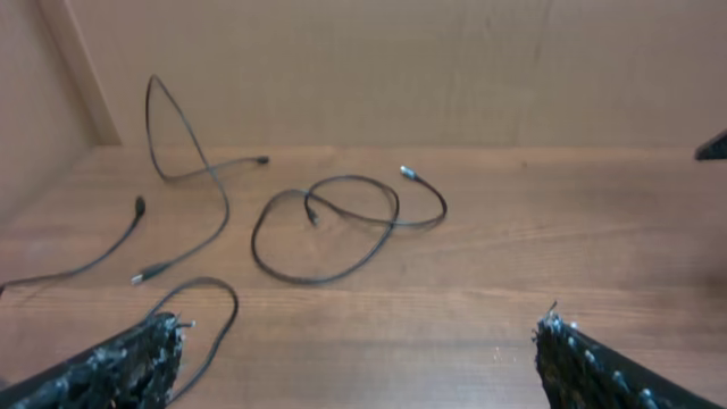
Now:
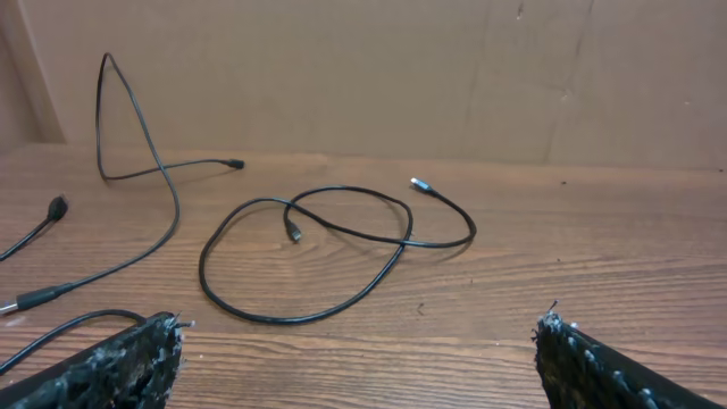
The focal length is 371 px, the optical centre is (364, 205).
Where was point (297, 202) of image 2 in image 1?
[313, 191]
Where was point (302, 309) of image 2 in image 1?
[324, 272]
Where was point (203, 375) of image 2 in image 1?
[266, 316]
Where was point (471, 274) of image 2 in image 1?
[441, 243]
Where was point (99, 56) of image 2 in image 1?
[147, 76]
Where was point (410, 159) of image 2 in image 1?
[402, 147]
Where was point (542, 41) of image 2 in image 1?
[506, 48]
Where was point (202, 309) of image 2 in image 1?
[258, 274]
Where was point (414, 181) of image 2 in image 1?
[403, 169]
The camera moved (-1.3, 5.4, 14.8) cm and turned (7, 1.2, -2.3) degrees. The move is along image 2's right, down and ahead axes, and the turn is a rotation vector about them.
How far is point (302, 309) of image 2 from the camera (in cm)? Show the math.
Same point in image 1: (324, 272)
Lens distortion: small
Corrected for the turn = (324, 272) rotated by (-7, -1.2, 2.3) degrees = (311, 318)
Parallax in x = 311 - 302 = 9 px, too small to triangulate
Depth by eye: about 32.2 cm
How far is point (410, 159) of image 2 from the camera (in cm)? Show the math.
Same point in image 1: (402, 147)
Lens distortion: small
Corrected for the turn = (402, 147) rotated by (-7, -1.2, 2.3) degrees = (395, 194)
Parallax in y = 194 - 159 = 35 px
Pixels from centre = 194 - 205 = -11 px
Depth = (focal length * move down - pixels from centre * move ahead) / parallax = (371 * 5.4 - (-11) * 14.8) / 35 = (2003.4 - (-162.8)) / 35 = 2166.2 / 35 = 61.9 cm
